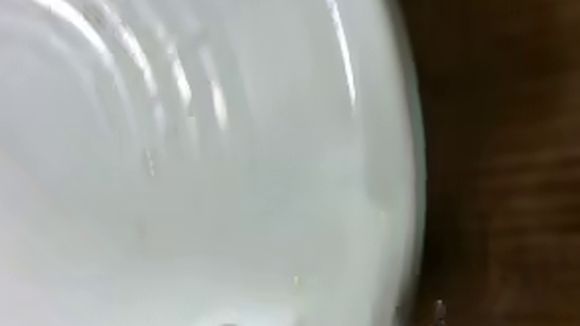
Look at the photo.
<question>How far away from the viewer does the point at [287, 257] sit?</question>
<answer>5.0 inches.</answer>
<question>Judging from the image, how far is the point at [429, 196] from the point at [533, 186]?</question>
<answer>0.7 inches.</answer>
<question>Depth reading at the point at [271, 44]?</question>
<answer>4.6 inches.</answer>
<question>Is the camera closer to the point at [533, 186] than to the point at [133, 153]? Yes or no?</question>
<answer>Yes.</answer>
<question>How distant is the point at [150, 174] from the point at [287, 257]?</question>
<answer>1.3 inches.</answer>
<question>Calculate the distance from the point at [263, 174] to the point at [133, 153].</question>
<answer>1.2 inches.</answer>
